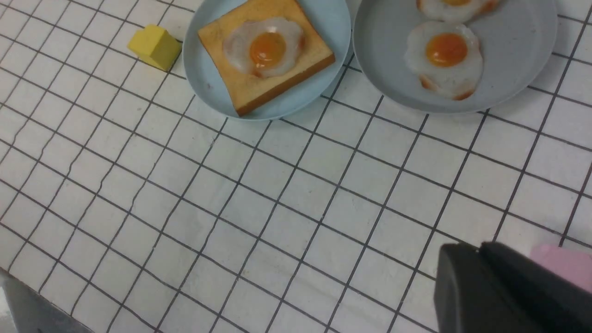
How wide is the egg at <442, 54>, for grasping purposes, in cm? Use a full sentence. Width-wise, the egg at <442, 54> comes in at 7.4 cm.
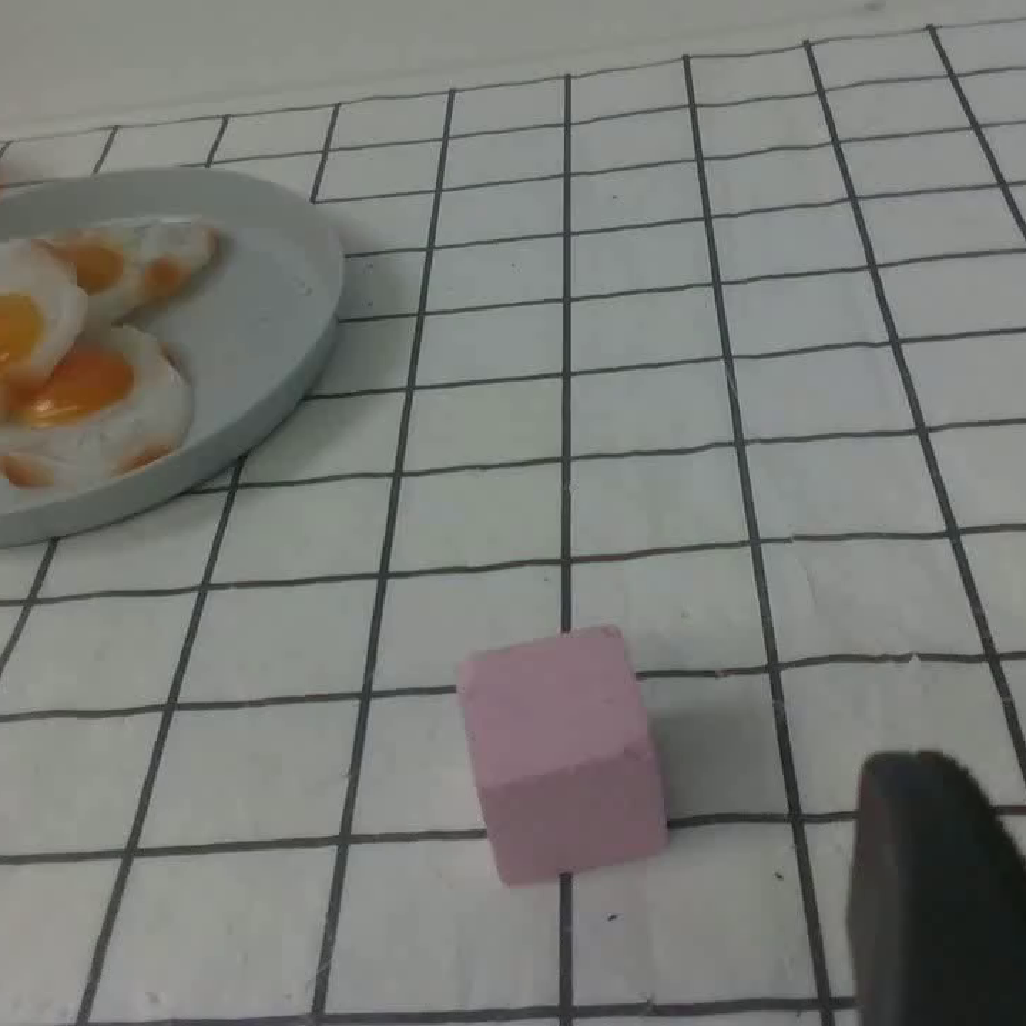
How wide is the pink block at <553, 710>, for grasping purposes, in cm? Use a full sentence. Width-wise, the pink block at <553, 710> comes in at 3.3 cm.
